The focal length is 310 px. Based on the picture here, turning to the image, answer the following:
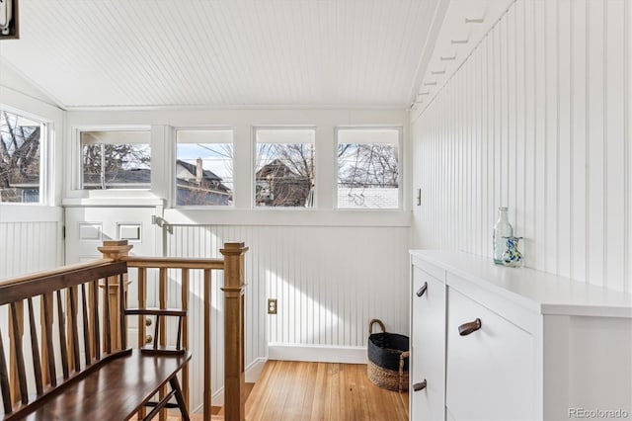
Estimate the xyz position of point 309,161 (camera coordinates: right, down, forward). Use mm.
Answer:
(-58, -444, 2773)

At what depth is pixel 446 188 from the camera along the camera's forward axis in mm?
1834

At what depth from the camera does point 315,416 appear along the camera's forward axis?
1.92 meters

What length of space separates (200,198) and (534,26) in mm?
2600

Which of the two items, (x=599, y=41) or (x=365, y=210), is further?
(x=365, y=210)

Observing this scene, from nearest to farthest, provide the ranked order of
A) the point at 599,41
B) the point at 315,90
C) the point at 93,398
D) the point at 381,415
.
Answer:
the point at 599,41 → the point at 93,398 → the point at 381,415 → the point at 315,90

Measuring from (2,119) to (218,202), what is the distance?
1.76 m

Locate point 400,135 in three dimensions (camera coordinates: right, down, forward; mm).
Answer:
(756, -668, 2738)

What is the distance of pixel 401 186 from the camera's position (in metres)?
2.73

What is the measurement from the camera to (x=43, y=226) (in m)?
2.67

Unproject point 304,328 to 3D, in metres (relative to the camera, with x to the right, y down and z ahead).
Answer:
(-0.10, 1.03, 2.66)

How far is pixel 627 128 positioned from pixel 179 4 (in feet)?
7.12

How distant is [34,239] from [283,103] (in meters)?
2.41

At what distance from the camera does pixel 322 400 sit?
208cm

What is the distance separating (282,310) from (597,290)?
89.7 inches

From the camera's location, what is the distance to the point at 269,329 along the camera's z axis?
2.69m

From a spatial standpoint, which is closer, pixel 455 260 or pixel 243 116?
pixel 455 260

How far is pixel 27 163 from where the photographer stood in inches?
103

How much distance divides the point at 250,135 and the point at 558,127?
90.8 inches

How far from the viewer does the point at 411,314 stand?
4.99 feet

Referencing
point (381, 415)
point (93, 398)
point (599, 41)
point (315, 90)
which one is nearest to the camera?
point (599, 41)

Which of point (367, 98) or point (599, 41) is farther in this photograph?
point (367, 98)

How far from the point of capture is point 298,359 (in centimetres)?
264
